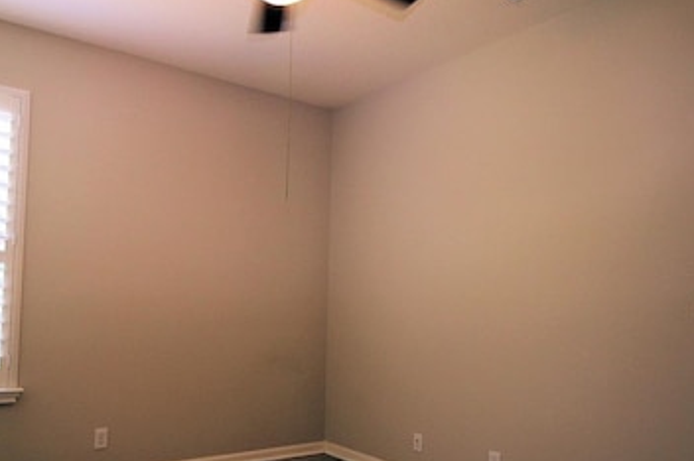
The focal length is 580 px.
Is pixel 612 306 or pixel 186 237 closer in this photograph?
pixel 612 306

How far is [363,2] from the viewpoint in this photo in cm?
340

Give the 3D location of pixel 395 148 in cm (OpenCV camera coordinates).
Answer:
(34, -60, 454)

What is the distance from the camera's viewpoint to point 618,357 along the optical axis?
3.10 metres

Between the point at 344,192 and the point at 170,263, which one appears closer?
the point at 170,263

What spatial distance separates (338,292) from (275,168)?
3.79 ft

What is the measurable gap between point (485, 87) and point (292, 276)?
2.00 m

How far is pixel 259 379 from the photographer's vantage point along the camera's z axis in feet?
14.5

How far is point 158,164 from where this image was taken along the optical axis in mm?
4043

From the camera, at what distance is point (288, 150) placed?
482 centimetres

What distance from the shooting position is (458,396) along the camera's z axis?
3.80m

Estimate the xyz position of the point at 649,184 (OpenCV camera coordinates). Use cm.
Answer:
(148, -21, 311)

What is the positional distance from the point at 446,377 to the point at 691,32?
2292mm

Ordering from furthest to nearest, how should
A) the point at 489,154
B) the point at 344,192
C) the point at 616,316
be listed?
the point at 344,192 → the point at 489,154 → the point at 616,316

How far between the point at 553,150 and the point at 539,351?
1159 mm

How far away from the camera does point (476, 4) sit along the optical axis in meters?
3.46

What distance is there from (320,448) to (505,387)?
186cm

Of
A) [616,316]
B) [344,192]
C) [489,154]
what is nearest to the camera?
[616,316]

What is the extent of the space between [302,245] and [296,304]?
50 centimetres

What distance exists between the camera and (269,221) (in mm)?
4621

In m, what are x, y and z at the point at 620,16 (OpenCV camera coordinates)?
(1.40, -1.10, 3.35)

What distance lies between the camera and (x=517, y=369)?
352 cm
